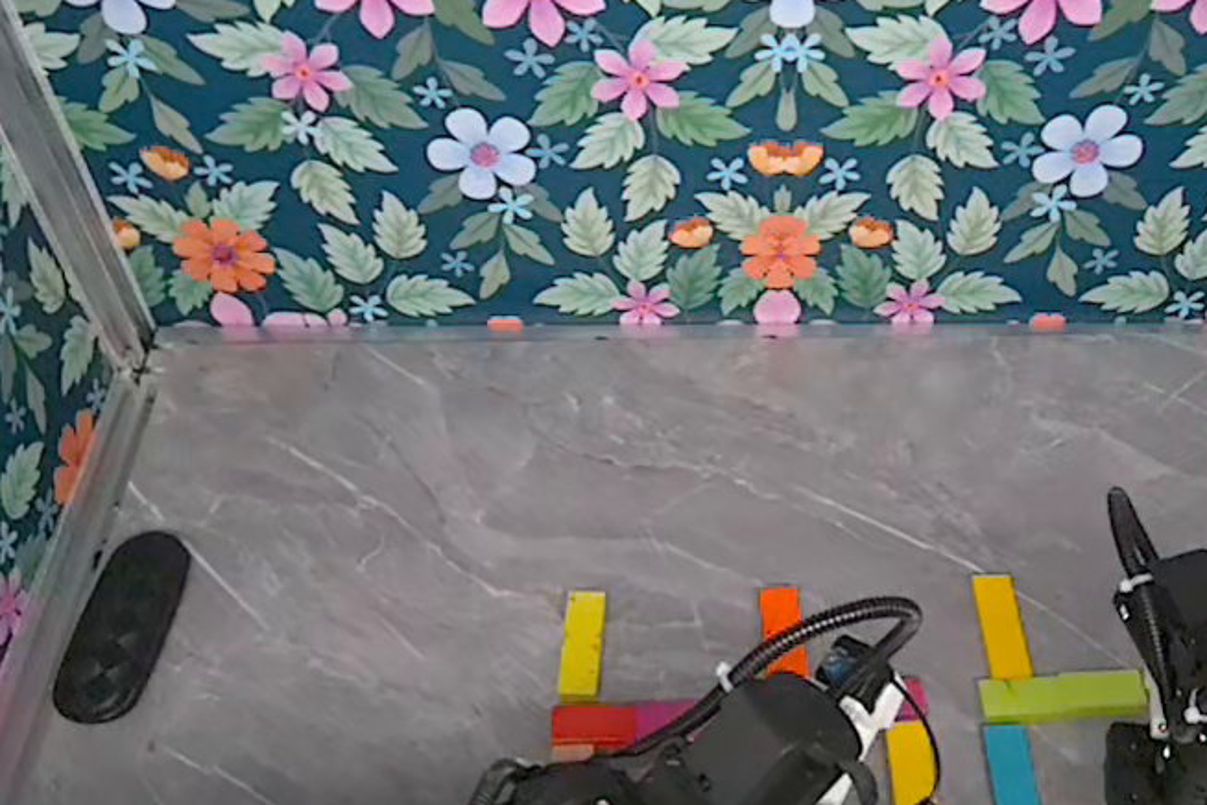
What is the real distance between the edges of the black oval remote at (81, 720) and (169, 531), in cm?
17.0
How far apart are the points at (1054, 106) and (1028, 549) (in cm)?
35.9
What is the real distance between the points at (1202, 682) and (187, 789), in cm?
68.8
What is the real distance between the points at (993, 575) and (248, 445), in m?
0.633
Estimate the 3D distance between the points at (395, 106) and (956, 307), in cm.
52.6
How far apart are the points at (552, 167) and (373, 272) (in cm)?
20.5
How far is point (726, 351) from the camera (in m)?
1.222
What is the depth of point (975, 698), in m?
0.985
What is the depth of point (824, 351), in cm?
122.8
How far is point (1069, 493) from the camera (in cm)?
112.5
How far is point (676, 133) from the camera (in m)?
1.107
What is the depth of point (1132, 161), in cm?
112.8
